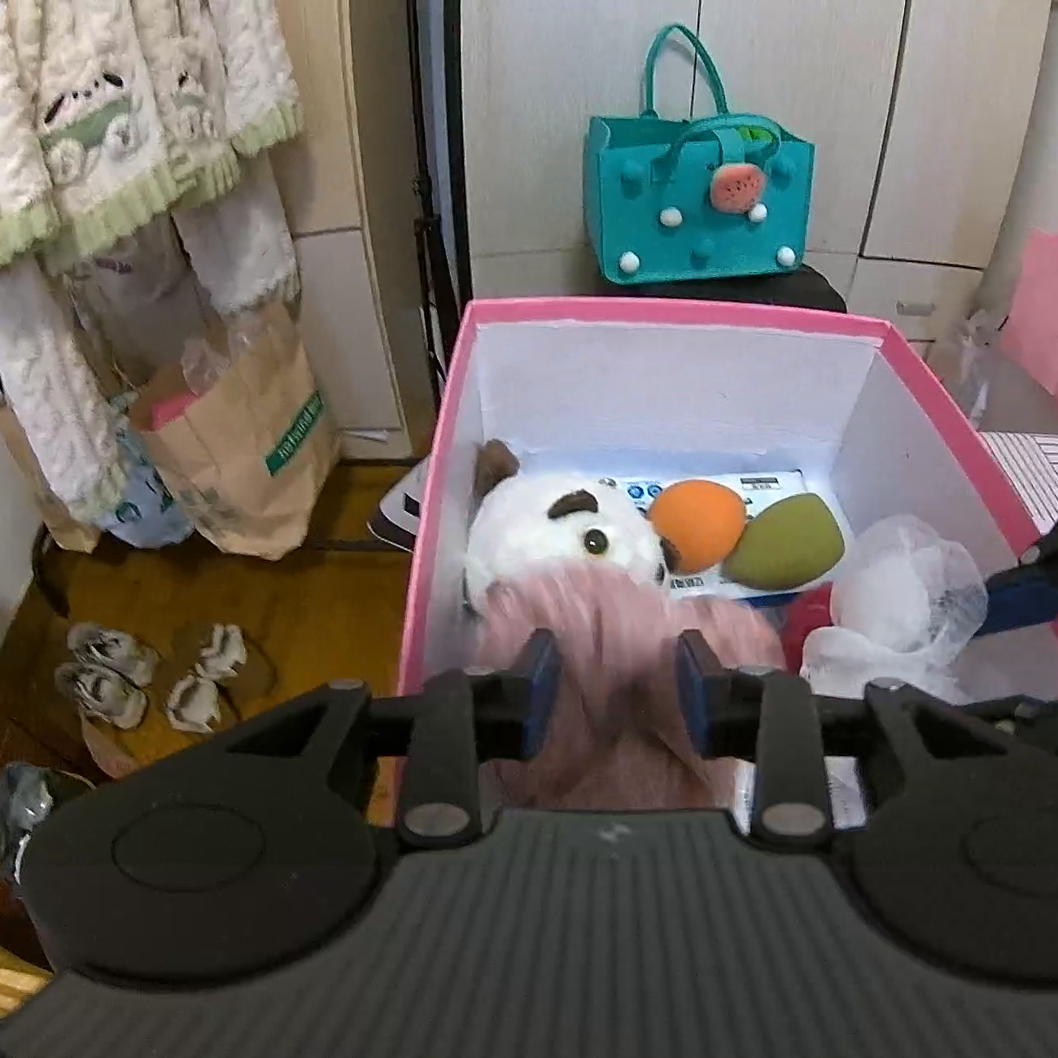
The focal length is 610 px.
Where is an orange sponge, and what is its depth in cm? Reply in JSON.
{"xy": [700, 526], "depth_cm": 25.8}
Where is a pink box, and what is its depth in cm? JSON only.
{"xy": [942, 410], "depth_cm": 23.3}
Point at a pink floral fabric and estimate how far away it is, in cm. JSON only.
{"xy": [606, 627], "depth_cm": 16.0}
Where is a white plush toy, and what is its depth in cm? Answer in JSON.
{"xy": [561, 526], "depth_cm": 21.3}
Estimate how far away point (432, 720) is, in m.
0.09
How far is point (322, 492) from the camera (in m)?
1.19
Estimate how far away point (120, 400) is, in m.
0.80
